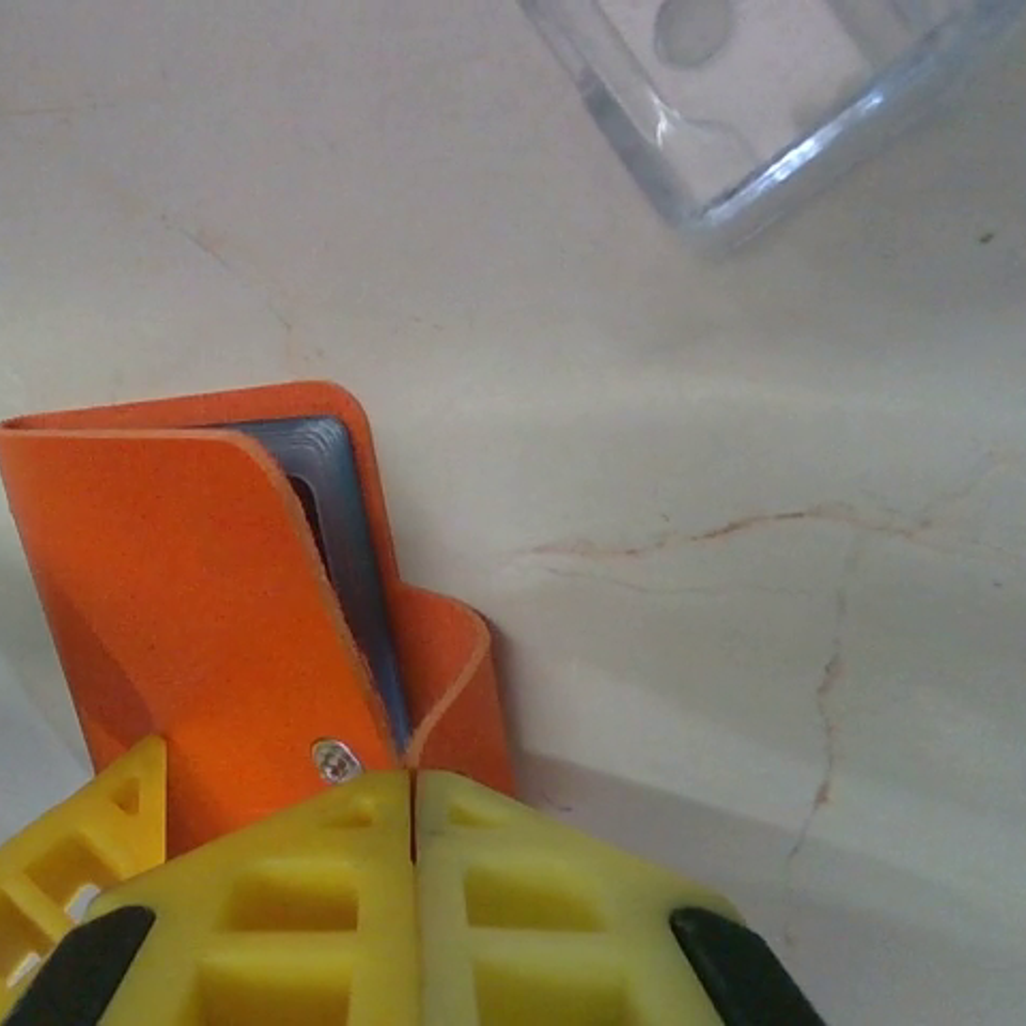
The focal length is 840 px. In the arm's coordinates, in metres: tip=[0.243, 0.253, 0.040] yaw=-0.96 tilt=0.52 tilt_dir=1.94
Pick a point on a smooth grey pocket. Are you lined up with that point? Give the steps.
Smooth grey pocket: at (351, 535)
Where the gripper would land: (476, 735)
Gap right in the picture: about -0.023 m
Gap up in the picture: about 0.022 m
Picture right, in the arm's axes = (cos(yaw), sin(yaw)) = (cos(-0.96), sin(-0.96)) = (0.574, -0.819)
Picture up, in the arm's axes = (-sin(yaw), cos(yaw)) = (0.819, 0.574)
Move = gap right * picture right + gap up * picture up = -0.023 * (0.574, -0.819) + 0.022 * (0.819, 0.574) = (0.005, 0.031) m
Target = tip + move = (0.243, 0.253) + (0.005, 0.031) = (0.248, 0.284) m
Length of the move = sqrt(0.005^2 + 0.031^2) = 0.031 m
Lined up (within 0.02 m)? 0.031 >= 0.02, so no
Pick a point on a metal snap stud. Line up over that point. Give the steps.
Metal snap stud: at (332, 755)
Where the gripper would land: (476, 735)
Gap right in the picture: about -0.020 m
Gap up in the picture: about -0.007 m
Picture right, in the arm's axes = (cos(yaw), sin(yaw)) = (cos(-0.96), sin(-0.96)) = (0.574, -0.819)
Picture up, in the arm's axes = (-sin(yaw), cos(yaw)) = (0.819, 0.574)
Move = gap right * picture right + gap up * picture up = -0.020 * (0.574, -0.819) + (-0.007) * (0.819, 0.574) = (-0.017, 0.012) m
Target = tip + move = (0.243, 0.253) + (-0.017, 0.012) = (0.226, 0.265) m
Length of the move = sqrt((-0.017)^2 + 0.012^2) = 0.021 m
Lined up to begin with (within 0.02 m)? 0.021 >= 0.02, so no
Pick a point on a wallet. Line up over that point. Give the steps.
Wallet: at (180, 597)
Where the gripper would land: (476, 735)
Gap right in the picture: about -0.044 m
Gap up in the picture: about 0.012 m
Picture right, in the arm's axes = (cos(yaw), sin(yaw)) = (cos(-0.96), sin(-0.96)) = (0.574, -0.819)
Picture up, in the arm's axes = (-sin(yaw), cos(yaw)) = (0.819, 0.574)
Move = gap right * picture right + gap up * picture up = -0.044 * (0.574, -0.819) + 0.012 * (0.819, 0.574) = (-0.015, 0.043) m
Target = tip + move = (0.243, 0.253) + (-0.015, 0.043) = (0.228, 0.296) m
Length of the move = sqrt((-0.015)^2 + 0.043^2) = 0.046 m
Lined up to begin with (within 0.02 m)? 0.046 >= 0.02, so no
